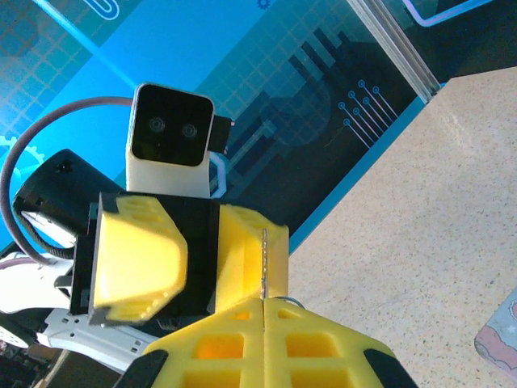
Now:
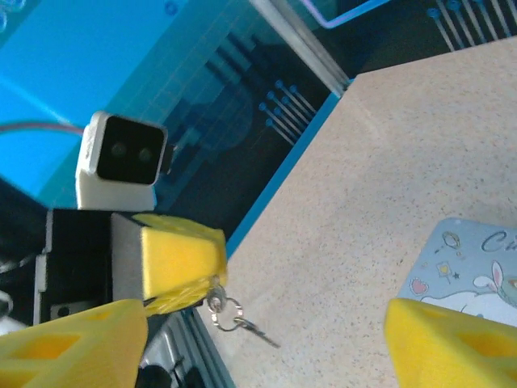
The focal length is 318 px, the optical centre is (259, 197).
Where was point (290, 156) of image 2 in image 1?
[365, 159]
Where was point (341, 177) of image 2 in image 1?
[422, 185]
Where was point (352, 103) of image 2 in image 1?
[441, 108]
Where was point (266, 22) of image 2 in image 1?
[356, 19]
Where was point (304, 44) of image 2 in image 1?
[393, 43]
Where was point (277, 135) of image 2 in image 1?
[353, 136]
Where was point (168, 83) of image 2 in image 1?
[251, 75]
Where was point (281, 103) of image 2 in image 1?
[361, 103]
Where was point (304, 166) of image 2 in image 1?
[379, 170]
